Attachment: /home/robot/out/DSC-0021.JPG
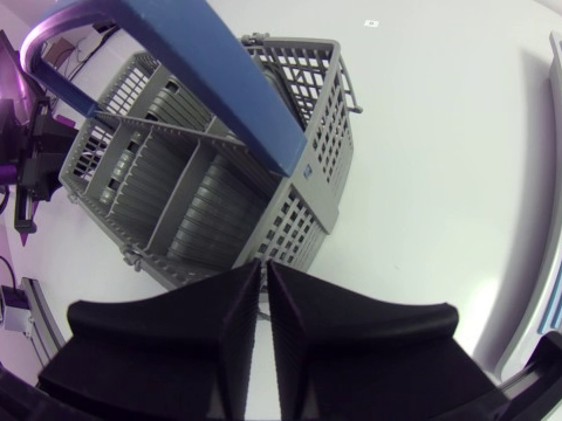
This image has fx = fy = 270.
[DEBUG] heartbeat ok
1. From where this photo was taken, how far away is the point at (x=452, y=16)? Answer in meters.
The camera is 0.230 m from the point at (x=452, y=16).
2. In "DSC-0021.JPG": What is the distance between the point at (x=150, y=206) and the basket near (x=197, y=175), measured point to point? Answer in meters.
They're about 0.070 m apart.
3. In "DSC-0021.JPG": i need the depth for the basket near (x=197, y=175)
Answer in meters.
Roughly 0.162 m.
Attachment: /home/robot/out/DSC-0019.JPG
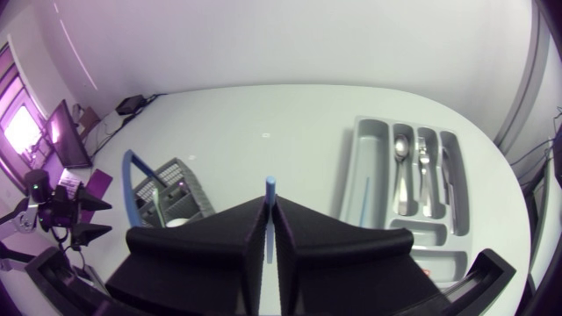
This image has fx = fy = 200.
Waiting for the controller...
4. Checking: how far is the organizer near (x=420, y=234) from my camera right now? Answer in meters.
That's 0.272 m.
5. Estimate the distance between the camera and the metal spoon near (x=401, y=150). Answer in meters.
Roughly 0.394 m from the viewpoint.
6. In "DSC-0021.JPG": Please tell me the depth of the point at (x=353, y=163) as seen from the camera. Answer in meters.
About 0.224 m.
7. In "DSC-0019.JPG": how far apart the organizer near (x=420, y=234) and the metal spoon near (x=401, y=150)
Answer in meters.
roughly 0.198 m
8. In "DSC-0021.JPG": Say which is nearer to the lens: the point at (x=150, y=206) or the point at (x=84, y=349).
The point at (x=84, y=349) is the nearer one.
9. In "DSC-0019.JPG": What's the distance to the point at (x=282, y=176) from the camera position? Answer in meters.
It's 0.454 m away.
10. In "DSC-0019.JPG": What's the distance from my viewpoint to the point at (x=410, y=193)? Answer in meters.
Around 0.332 m.
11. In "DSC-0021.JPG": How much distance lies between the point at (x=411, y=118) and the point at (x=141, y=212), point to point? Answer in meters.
They're about 0.253 m apart.
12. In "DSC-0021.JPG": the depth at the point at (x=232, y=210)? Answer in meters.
It's 0.185 m away.
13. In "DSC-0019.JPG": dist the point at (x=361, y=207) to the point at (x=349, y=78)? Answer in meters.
Best guess: 0.457 m.
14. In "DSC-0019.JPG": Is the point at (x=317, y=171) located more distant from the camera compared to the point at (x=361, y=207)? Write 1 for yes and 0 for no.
1
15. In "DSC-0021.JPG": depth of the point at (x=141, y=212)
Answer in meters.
It's roughly 0.196 m from the lens.
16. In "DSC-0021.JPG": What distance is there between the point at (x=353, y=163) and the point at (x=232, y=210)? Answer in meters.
0.113 m or so.
